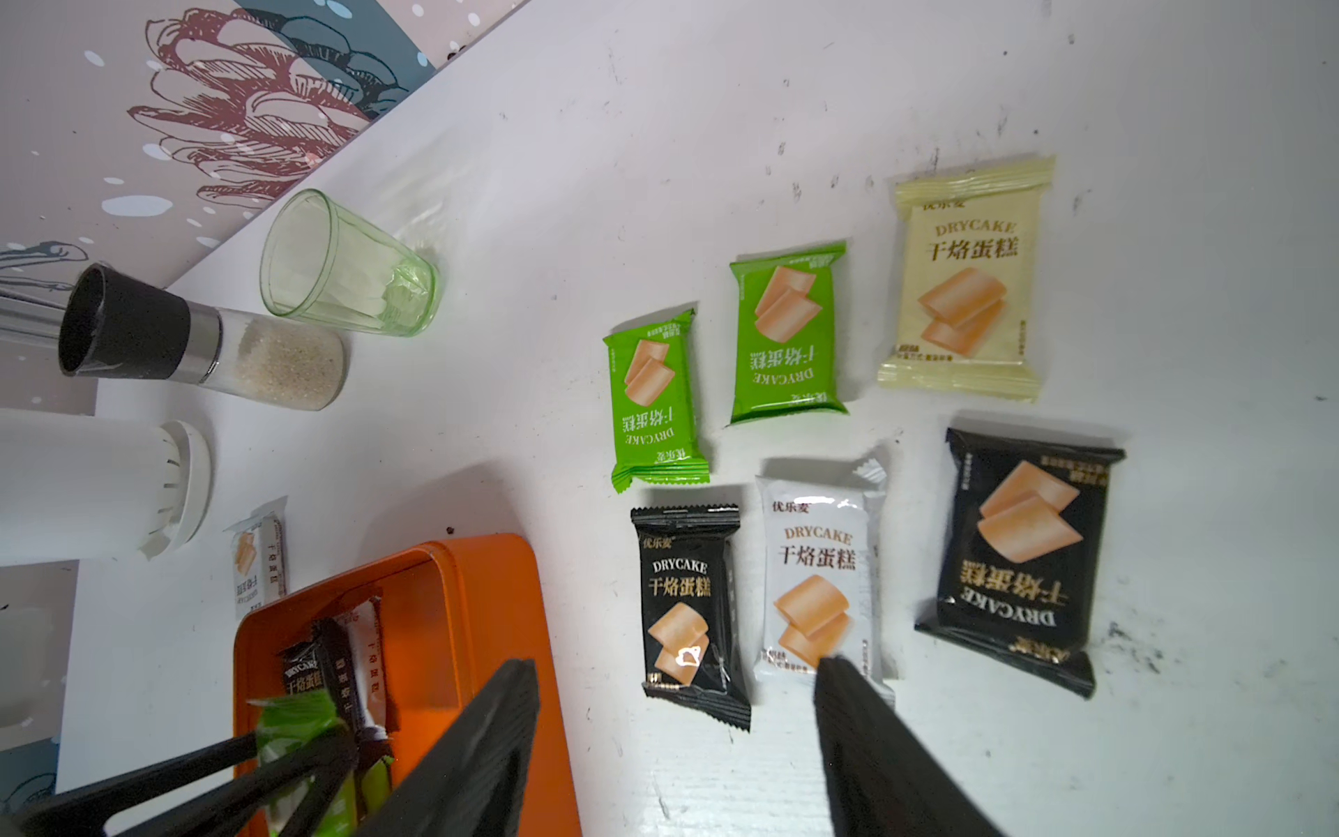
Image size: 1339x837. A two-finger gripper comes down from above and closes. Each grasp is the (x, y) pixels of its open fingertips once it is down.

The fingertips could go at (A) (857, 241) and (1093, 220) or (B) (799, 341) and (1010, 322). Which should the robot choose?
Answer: A

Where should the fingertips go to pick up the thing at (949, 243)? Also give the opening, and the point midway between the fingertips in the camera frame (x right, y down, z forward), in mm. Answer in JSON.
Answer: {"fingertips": [[873, 287], [1062, 284]], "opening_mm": 67, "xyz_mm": [121, -50, 195]}

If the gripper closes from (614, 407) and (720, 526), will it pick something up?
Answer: No

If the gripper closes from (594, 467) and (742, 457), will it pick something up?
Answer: Yes

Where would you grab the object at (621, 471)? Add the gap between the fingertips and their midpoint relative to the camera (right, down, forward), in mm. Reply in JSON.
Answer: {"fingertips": [[604, 415], [716, 391]], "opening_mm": 66, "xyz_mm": [-6, -5, 246]}

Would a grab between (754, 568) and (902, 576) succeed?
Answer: Yes

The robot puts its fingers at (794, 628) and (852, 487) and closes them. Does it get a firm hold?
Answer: No

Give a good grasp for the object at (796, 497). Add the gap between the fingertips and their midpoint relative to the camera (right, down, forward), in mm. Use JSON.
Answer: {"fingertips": [[748, 564], [909, 581]], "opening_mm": 66, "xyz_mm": [66, 63, 202]}

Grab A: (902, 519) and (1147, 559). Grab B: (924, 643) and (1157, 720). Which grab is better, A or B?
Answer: A

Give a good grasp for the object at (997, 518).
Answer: [[912, 524], [1127, 578]]

